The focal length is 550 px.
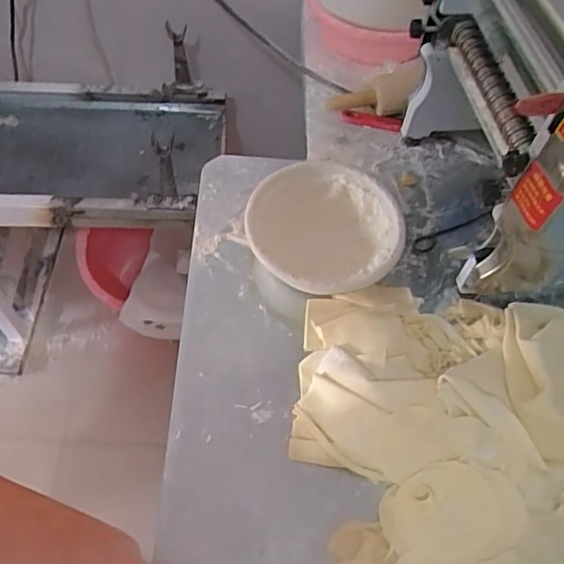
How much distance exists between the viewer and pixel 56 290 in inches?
64.65

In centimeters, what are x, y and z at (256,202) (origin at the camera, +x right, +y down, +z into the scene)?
(-3.3, -10.4, 71.5)

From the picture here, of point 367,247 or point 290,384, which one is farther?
point 367,247

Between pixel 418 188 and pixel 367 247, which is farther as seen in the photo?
pixel 418 188

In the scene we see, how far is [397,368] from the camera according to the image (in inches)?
24.07

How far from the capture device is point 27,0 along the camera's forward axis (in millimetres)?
1128

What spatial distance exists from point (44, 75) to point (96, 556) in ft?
4.294

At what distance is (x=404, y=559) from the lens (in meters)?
0.532

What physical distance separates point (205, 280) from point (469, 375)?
33.8 cm

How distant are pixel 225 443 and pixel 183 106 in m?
0.907

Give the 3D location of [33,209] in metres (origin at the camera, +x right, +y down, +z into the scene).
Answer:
(-0.466, -0.136, 1.024)

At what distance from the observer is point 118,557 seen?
0.248m

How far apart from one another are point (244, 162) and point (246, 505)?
0.479 metres

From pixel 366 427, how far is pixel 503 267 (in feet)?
0.779

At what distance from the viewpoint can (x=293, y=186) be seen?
730mm

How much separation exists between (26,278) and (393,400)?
143.8cm

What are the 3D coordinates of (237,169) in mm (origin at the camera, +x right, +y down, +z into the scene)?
(-65, -166, 802)

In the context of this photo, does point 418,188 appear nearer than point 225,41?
Yes

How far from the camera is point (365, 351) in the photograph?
61.7 centimetres

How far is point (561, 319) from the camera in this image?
2.159 feet

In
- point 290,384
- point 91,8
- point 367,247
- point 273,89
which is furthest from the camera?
point 273,89

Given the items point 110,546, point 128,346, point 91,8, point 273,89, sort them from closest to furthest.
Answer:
point 110,546
point 91,8
point 273,89
point 128,346

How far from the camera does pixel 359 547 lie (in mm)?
531
